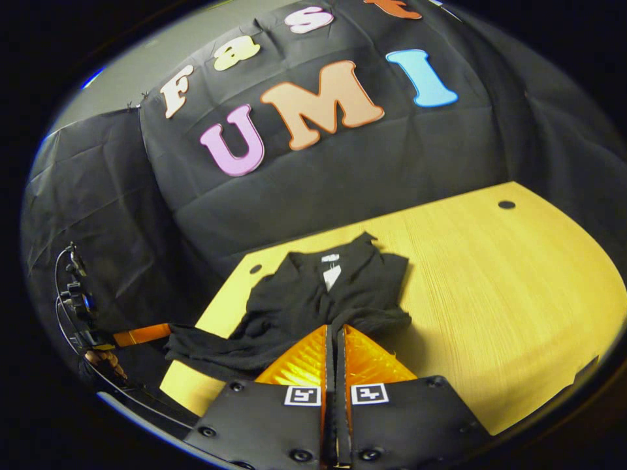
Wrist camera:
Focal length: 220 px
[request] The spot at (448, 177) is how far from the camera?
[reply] 26.0 in
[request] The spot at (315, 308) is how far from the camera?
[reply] 15.8 in
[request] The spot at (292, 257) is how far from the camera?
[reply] 25.2 in
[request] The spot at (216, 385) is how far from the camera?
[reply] 11.6 in
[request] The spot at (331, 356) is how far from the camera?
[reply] 3.8 in
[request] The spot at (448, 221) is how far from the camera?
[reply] 20.3 in
